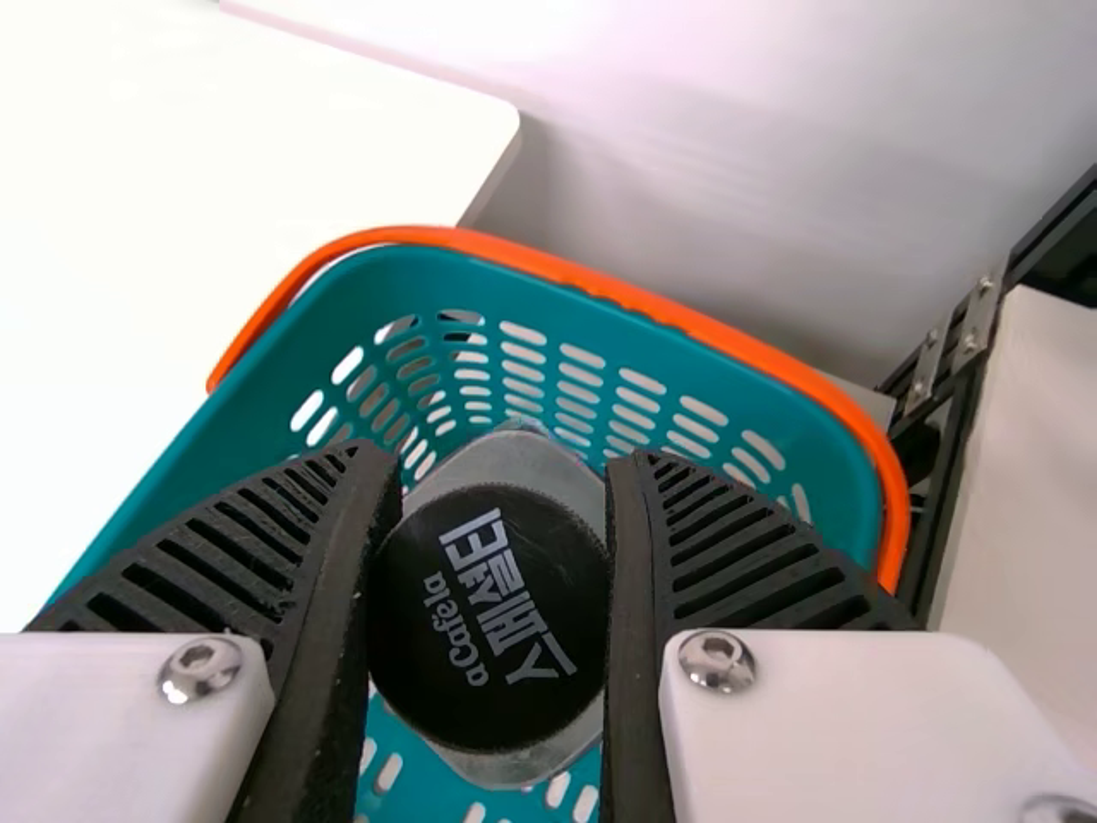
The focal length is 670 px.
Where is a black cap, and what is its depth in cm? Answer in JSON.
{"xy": [489, 582], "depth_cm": 10.0}
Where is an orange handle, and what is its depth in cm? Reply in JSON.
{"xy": [741, 347], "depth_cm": 29.7}
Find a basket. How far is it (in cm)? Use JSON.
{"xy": [432, 335], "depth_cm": 36.8}
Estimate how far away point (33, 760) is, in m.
0.056
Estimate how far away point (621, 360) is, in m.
0.338
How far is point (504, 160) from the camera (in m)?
0.576
